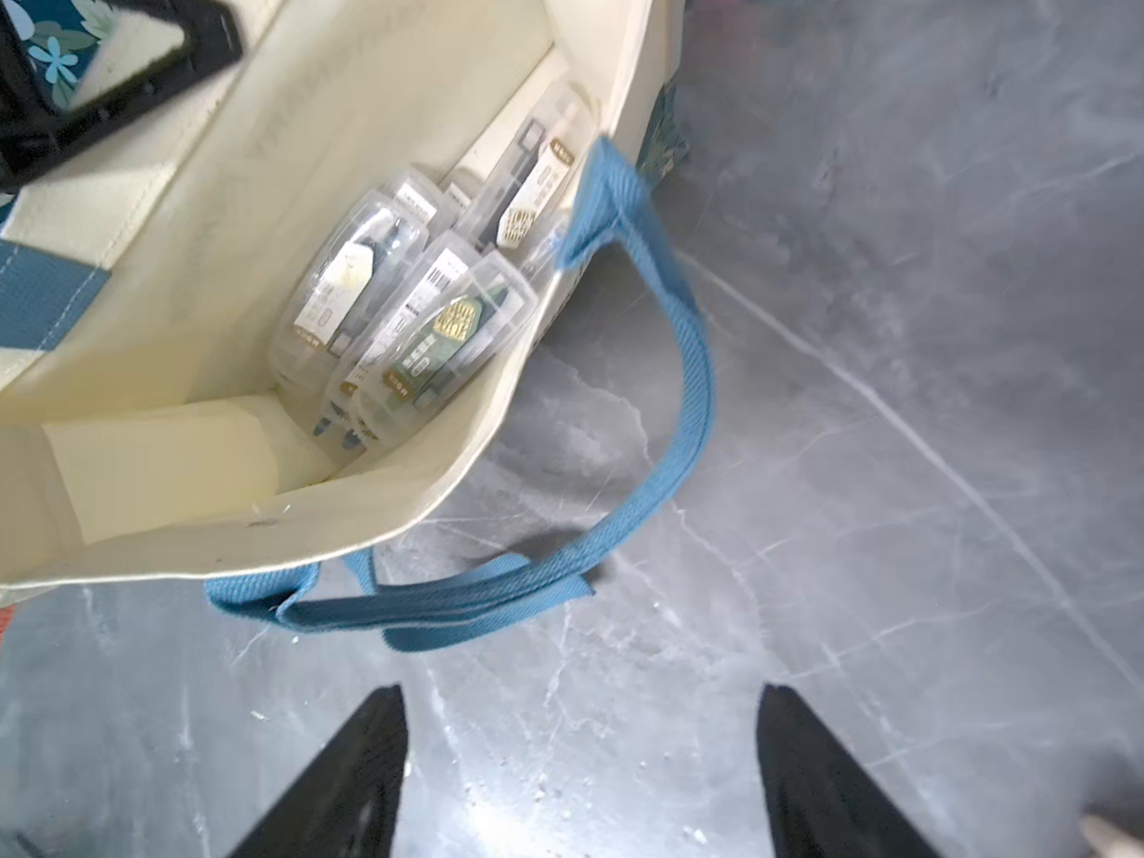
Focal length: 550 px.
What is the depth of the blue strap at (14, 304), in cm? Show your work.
Actual size ≈ 3.8 cm
Endpoints: (3, 347), (31, 248)
Apparent size = √((31 - 3)² + (347 - 248)²) = 103 px
Depth = focal length · actual size / apparent size = 550 · 3.8 / 103 = 20.3 cm
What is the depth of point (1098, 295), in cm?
25.6
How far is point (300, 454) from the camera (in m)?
0.351
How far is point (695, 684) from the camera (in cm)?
27.9
